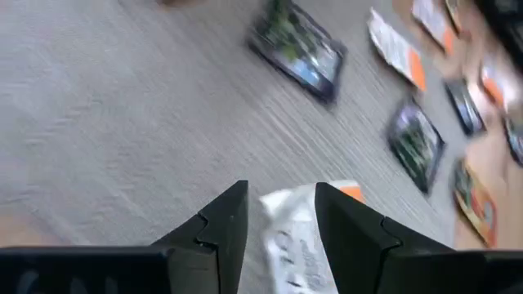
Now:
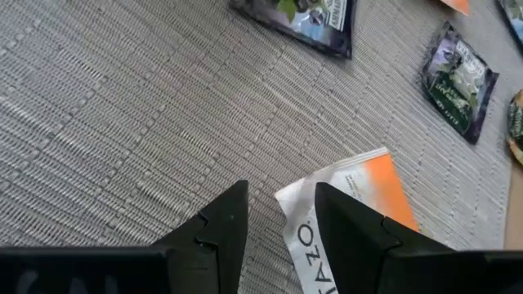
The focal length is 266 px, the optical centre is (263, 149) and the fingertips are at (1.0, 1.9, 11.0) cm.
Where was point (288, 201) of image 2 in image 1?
[275, 207]
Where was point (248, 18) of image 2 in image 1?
[258, 54]
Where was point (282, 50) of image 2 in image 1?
[283, 86]
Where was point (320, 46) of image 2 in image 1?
[313, 89]
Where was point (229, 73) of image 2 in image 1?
[239, 94]
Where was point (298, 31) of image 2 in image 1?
[297, 73]
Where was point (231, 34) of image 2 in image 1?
[244, 65]
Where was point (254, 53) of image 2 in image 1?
[261, 84]
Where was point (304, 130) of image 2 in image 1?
[293, 153]
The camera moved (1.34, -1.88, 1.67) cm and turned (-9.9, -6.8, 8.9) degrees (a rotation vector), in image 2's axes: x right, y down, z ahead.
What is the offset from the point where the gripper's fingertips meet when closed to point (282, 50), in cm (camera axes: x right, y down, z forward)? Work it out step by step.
Same point in image 1: (283, 86)
Lens distortion: small
Without the rotation = (283, 86) rotated by (9.9, 6.8, -8.9) degrees = (303, 29)
Disparity in x = 303 - 282 = 21 px
Pixels from centre = 303 - 263 = 40 px
Depth = (focal length · move right - pixels from centre · move ahead) / disparity = (266 · 1.34 - 40 · 1.67) / 21 = (356.44 - 66.8) / 21 = 289.64 / 21 = 13.8 cm
Right of the camera = (x - centre x) · depth / focal length = (282 - 263) · 13.8 / 266 = 1.0 cm
Down from the camera = (y - centre y) · depth / focal length = (50 - 149) · 13.8 / 266 = -5.1 cm
From the fingertips = (right, down, depth) - fingertips = (1.0, -5.1, 13.8) - (1.0, 1.9, 11.0) = (0.0, -7.0, 2.8) cm
Between the fingers? no
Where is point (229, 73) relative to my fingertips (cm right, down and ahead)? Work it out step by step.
Same point in image 1: (239, 94)
Lens distortion: small
Without the rotation = (239, 94) rotated by (9.9, 6.8, -8.9) degrees = (258, 47)
Disparity in x = 258 - 229 = 29 px
Pixels from centre = 258 - 263 = -5 px
Depth = (focal length · move right - pixels from centre · move ahead) / disparity = (266 · 1.34 - (-5) · 1.67) / 29 = (356.44 - (-8.35)) / 29 = 364.79 / 29 = 12.6 cm
Right of the camera = (x - centre x) · depth / focal length = (229 - 263) · 12.6 / 266 = -1.6 cm
Down from the camera = (y - centre y) · depth / focal length = (73 - 149) · 12.6 / 266 = -3.6 cm
From the fingertips = (right, down, depth) - fingertips = (-1.6, -3.6, 12.6) - (1.0, 1.9, 11.0) = (-2.6, -5.5, 1.6) cm
Between the fingers? no
